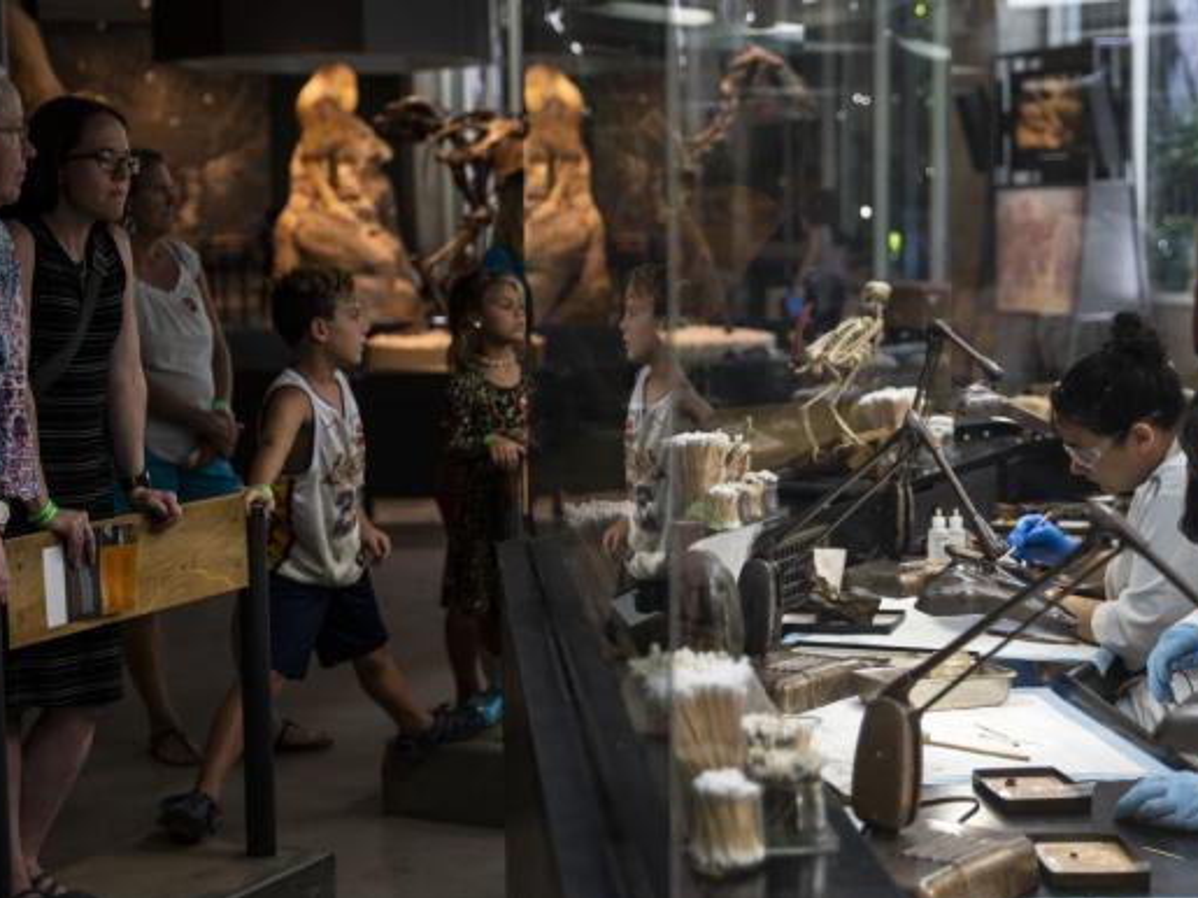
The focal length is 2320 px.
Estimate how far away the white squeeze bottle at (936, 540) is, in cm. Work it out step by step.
Endpoints: (938, 509), (936, 566)
True size ≈ 12.7 cm
Size in the image = sqrt((938 - 936)^2 + (566 - 509)^2) = 57 px
Depth = focal length * true size / size in the image = 2320 * 12.7 / 57 = 516.9 cm
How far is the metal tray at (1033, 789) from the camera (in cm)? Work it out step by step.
Endpoints: (973, 789), (1094, 789)
True size ≈ 16.4 cm
Size in the image = 1094 - 973 = 121 px
Depth = focal length * true size / size in the image = 2320 * 16.4 / 121 = 314.4 cm
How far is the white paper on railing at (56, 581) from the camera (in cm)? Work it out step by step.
Endpoints: (52, 545), (56, 628)
True size ≈ 14.6 cm
Size in the image = sqrt((56 - 52)^2 + (628 - 545)^2) = 83 px
Depth = focal length * true size / size in the image = 2320 * 14.6 / 83 = 408.1 cm
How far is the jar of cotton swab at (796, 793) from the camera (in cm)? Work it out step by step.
Endpoints: (775, 713), (800, 855)
True size ≈ 15.5 cm
Size in the image = sqrt((800 - 775)^2 + (855 - 713)^2) = 144 px
Depth = focal length * true size / size in the image = 2320 * 15.5 / 144 = 249.7 cm
